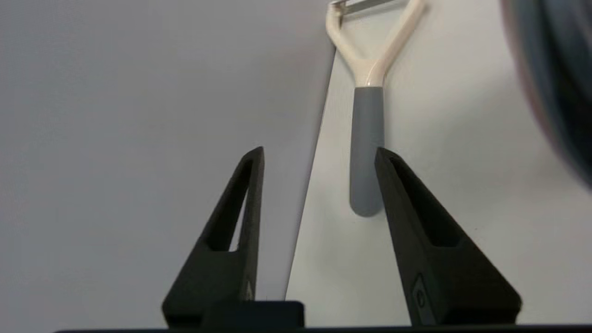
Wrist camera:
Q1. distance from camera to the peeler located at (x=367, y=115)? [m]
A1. 0.199 m

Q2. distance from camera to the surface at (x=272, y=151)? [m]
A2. 0.226 m

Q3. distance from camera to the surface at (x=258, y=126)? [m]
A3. 0.208 m

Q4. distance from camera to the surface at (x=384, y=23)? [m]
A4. 0.194 m

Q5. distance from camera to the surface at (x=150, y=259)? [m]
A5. 0.211 m

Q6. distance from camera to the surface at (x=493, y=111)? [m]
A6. 0.157 m

